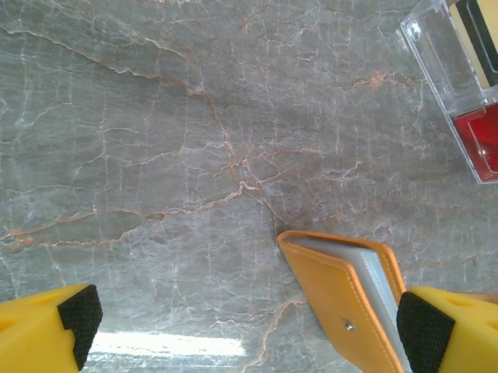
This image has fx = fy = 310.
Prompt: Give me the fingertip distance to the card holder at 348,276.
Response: about 8 centimeters

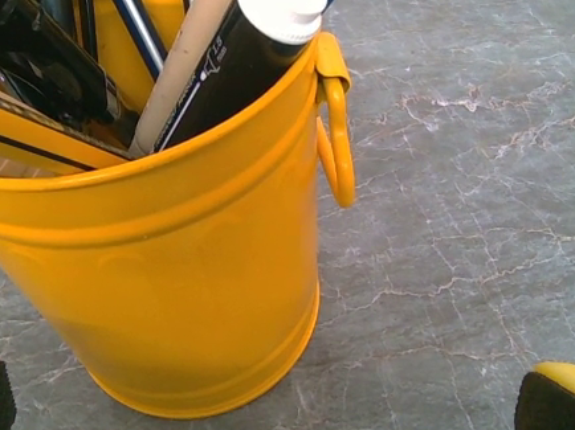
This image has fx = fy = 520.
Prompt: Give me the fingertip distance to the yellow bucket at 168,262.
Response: about 3 centimeters

